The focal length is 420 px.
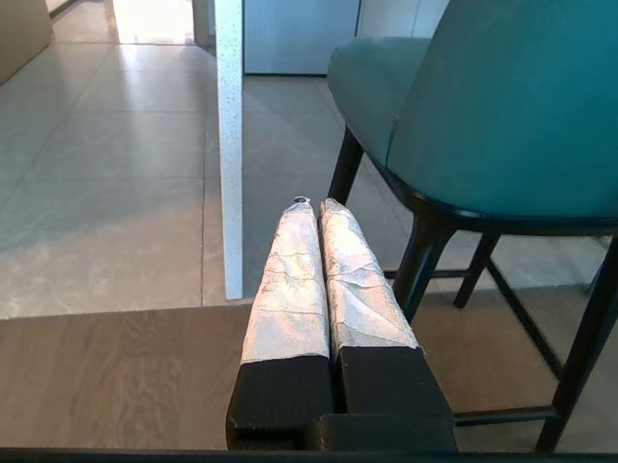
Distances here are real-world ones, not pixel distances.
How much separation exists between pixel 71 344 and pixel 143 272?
10.09 inches

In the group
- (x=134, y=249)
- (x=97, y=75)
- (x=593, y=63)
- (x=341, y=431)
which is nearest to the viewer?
(x=341, y=431)

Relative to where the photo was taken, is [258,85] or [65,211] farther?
[258,85]

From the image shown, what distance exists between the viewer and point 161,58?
8.293 ft

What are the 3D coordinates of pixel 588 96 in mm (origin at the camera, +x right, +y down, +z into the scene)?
(199, -97, 313)

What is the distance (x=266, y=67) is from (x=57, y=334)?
1914 mm

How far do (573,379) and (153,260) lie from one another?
95.2 centimetres

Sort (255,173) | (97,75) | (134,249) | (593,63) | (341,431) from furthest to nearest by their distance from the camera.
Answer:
(97,75) > (255,173) > (134,249) > (593,63) > (341,431)

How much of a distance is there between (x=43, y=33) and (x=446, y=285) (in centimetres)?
282.9

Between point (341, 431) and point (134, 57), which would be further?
point (134, 57)

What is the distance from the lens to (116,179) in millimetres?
1412

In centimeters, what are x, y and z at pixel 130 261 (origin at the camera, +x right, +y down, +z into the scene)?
(-48.0, 8.0, 109.2)

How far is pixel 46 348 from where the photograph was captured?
0.855 metres

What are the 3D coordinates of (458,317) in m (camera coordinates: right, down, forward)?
(0.369, 0.215, 1.062)

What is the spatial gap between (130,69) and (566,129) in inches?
97.60

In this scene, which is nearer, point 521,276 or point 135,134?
point 521,276

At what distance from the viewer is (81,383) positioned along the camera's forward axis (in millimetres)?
803

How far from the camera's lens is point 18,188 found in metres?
1.308

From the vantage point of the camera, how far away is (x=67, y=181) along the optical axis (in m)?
1.367

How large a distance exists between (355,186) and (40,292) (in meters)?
1.036

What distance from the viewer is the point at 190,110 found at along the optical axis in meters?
1.934

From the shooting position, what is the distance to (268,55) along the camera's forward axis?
2337 millimetres

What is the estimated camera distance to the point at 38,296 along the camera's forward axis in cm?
96.0
